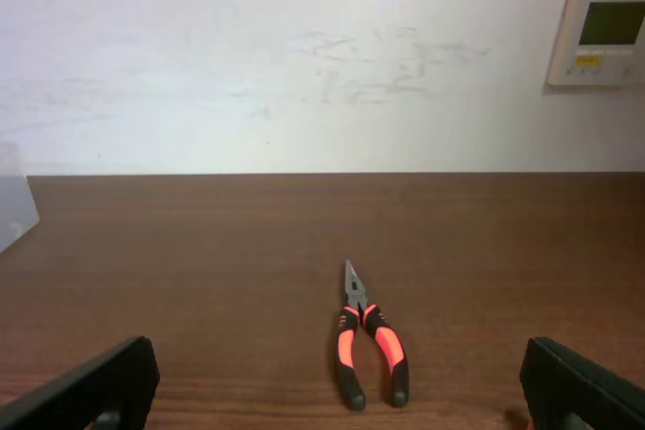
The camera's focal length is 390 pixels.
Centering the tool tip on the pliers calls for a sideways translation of 2.4 cm to the right.
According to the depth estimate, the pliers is 33.0 cm from the camera.
